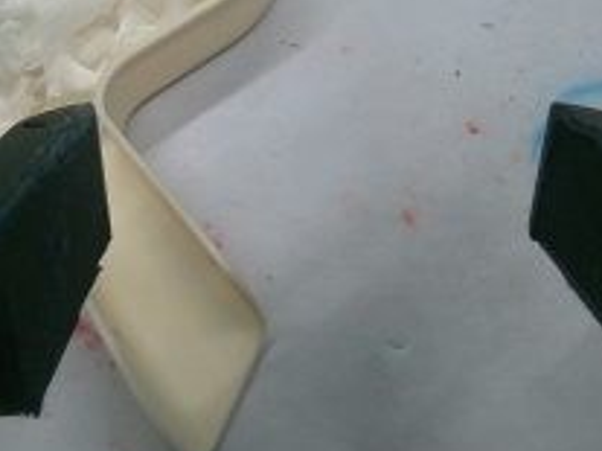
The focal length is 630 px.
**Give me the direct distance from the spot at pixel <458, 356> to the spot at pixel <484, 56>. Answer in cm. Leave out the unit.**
8.0

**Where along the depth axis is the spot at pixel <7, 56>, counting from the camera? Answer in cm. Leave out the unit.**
15.1

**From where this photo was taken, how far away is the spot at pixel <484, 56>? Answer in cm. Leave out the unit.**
16.3

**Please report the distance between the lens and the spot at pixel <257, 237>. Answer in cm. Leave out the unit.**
14.7

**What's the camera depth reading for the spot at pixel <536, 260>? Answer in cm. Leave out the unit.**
13.7

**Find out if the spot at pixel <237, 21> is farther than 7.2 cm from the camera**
Yep.

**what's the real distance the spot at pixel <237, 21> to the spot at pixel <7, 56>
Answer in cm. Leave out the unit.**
5.9

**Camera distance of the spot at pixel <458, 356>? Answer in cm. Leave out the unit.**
13.0

